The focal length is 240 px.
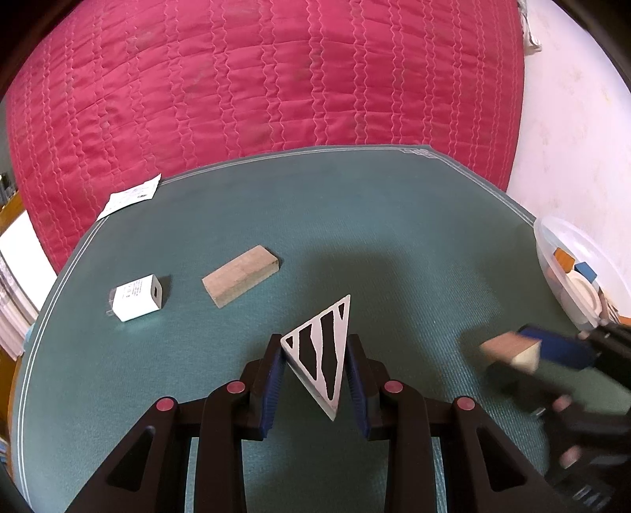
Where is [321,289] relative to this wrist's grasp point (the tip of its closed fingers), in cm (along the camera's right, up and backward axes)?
(0.3, 2.6, -5.7)

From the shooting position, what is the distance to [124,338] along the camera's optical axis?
0.504 ft

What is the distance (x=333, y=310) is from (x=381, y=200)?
22.0 cm

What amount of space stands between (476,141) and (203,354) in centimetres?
85.8

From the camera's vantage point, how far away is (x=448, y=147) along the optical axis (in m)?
0.563

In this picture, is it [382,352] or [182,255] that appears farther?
[182,255]

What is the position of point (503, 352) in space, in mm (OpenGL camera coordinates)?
(99, -40, -97)

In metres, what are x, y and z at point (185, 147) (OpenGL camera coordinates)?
(-0.290, 0.284, -0.420)

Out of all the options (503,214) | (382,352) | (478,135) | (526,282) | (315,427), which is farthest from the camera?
(478,135)

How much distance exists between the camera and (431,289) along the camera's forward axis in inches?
7.22

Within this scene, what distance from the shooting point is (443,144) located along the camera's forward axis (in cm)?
55.5

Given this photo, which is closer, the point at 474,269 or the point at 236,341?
the point at 236,341

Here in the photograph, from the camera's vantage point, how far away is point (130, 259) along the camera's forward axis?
0.230 metres

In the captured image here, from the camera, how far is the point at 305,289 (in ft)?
0.617

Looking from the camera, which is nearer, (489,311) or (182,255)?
(489,311)

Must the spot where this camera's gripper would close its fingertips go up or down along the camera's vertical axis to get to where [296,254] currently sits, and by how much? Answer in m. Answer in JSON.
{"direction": "up", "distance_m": 0.056}

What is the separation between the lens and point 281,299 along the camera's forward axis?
182 millimetres

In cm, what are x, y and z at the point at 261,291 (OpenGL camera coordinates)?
(-4.4, -1.1, -18.8)

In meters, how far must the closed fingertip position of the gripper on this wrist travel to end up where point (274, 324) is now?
0.046

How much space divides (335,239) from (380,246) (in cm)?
4.4

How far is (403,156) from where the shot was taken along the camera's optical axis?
434 mm

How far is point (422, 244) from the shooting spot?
0.734ft

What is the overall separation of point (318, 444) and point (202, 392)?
0.077 metres

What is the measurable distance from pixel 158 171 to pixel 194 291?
0.433 meters

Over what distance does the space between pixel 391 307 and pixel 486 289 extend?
97 millimetres

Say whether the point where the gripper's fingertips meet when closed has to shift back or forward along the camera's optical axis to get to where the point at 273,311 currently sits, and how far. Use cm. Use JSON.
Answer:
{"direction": "forward", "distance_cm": 4.4}

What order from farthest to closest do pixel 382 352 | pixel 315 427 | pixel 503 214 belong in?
pixel 503 214 → pixel 382 352 → pixel 315 427
